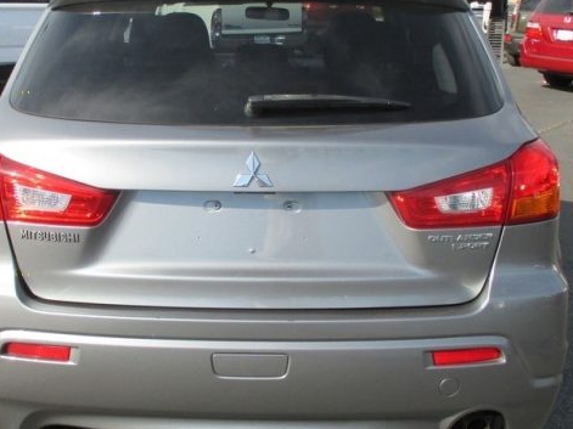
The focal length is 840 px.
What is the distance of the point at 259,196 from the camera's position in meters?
2.48

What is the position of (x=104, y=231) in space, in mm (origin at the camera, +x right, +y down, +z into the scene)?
(-545, 51, 2503)

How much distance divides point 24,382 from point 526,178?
166cm

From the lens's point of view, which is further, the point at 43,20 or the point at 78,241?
the point at 43,20

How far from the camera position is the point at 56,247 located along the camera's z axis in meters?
2.51

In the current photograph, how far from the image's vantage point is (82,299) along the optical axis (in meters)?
2.52

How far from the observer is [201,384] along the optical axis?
249 centimetres

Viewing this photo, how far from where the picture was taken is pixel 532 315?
259 centimetres

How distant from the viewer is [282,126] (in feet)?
8.40

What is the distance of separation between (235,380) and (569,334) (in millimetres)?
2496

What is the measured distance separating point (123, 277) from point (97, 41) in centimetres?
84

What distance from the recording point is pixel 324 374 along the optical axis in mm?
2484

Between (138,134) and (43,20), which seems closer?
(138,134)

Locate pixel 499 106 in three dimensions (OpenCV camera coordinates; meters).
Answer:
(0.70, -0.36, 2.80)

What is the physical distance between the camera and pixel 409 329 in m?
2.51

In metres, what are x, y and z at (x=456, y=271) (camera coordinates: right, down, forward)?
(0.51, 0.17, 2.56)

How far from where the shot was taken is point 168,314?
249cm

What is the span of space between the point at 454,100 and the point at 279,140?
63 cm

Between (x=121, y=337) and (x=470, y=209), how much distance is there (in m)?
1.11

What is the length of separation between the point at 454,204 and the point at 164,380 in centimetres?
101
